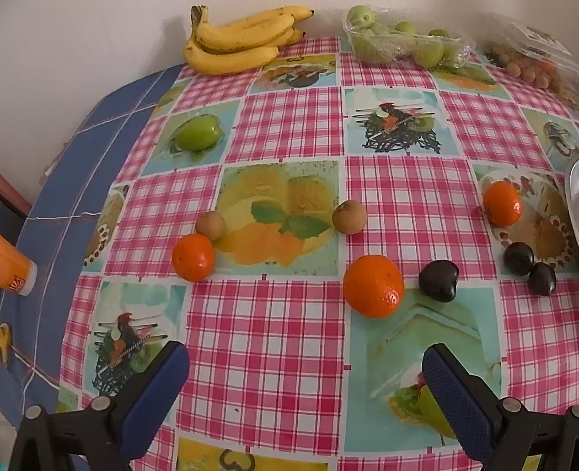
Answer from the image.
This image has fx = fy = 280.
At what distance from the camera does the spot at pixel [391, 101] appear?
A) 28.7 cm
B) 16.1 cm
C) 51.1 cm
A
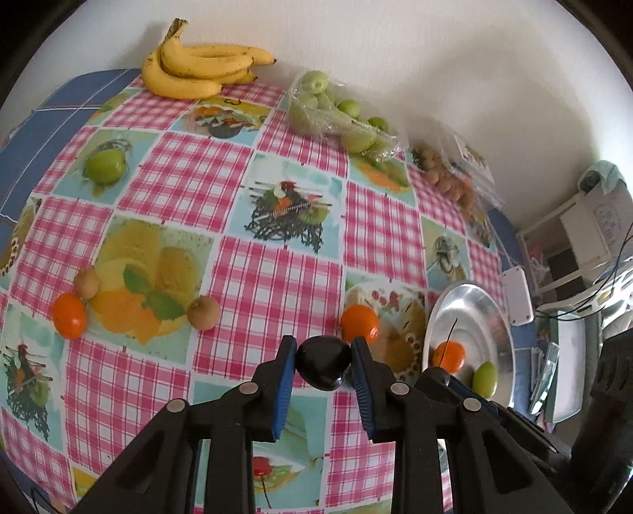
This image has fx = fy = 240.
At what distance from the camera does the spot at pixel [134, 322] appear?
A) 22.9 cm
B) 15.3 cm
B
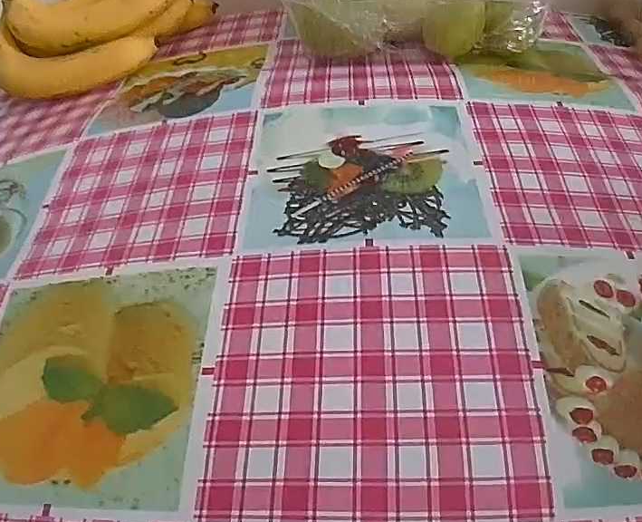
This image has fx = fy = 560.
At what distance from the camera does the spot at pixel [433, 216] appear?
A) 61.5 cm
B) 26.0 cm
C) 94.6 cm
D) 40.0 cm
B
